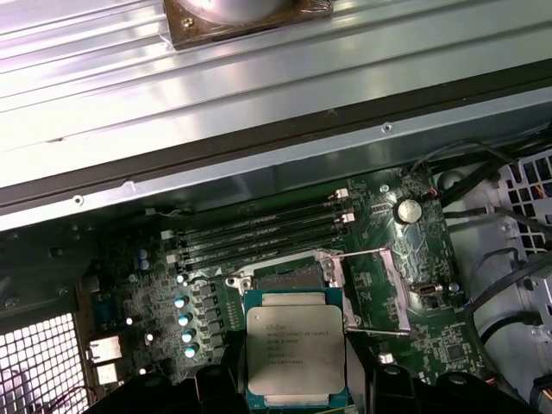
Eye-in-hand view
From the camera's viewpoint, the closer of the surface at [31, 235] and the cpu at [296, 349] is the cpu at [296, 349].
From the camera's viewpoint, the closer of the surface at [11, 153] and the surface at [467, 90] is the surface at [467, 90].
From the camera's viewpoint, the closer of the surface at [42, 143] and the surface at [513, 133] is the surface at [513, 133].
From the camera's viewpoint, the closer of the surface at [172, 173] and the surface at [50, 353] is the surface at [172, 173].
In the real scene, the cpu at [296, 349] and the surface at [513, 133] are separated by 10 inches, point to point.
Measured in 3D, the distance from the surface at [50, 353] to the surface at [11, 153] is 8 inches.
